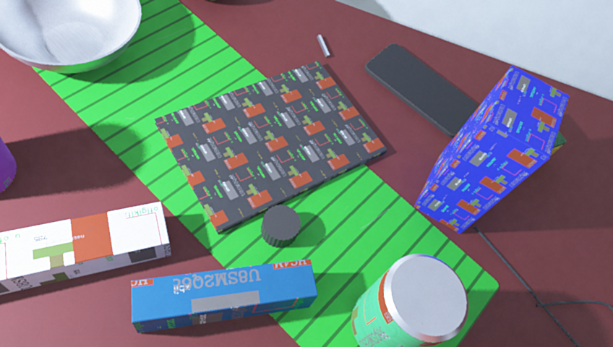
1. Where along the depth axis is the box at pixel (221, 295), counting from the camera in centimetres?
42.6 centimetres
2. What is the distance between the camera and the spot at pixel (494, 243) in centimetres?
56.2 centimetres
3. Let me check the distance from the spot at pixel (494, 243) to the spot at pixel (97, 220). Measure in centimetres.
43.5 centimetres
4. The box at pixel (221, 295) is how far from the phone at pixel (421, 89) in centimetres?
39.6 centimetres
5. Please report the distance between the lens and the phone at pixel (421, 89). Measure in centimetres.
65.4 centimetres
